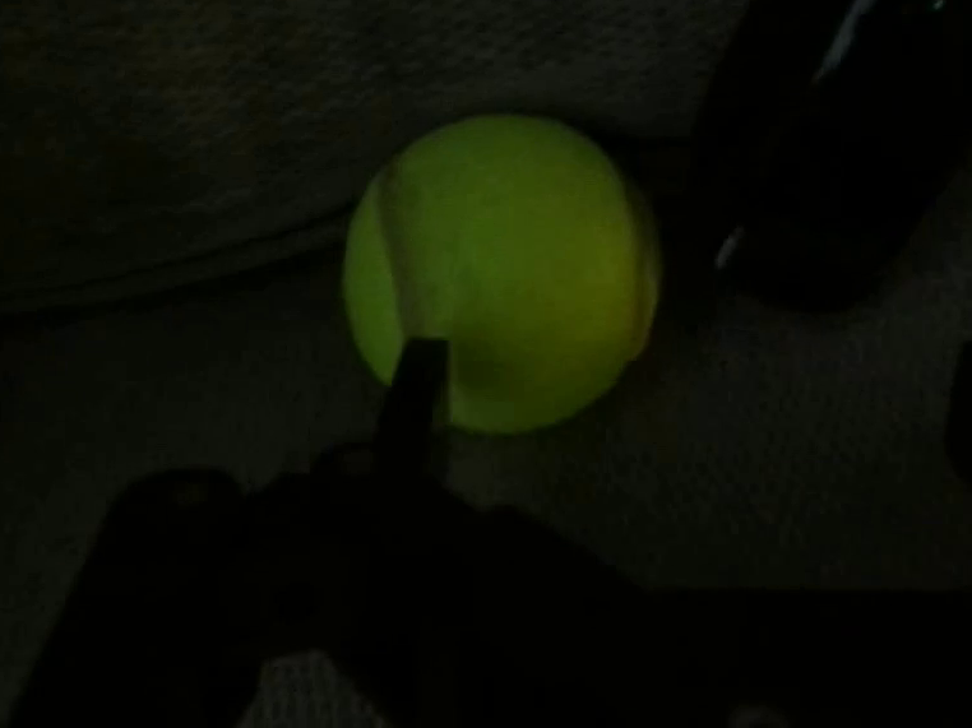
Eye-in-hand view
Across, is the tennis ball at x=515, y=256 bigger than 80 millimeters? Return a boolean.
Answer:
false
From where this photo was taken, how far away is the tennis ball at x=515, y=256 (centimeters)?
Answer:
16.1
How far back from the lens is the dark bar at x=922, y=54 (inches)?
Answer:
6.1
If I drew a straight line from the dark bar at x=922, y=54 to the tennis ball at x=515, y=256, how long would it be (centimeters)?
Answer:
7.5
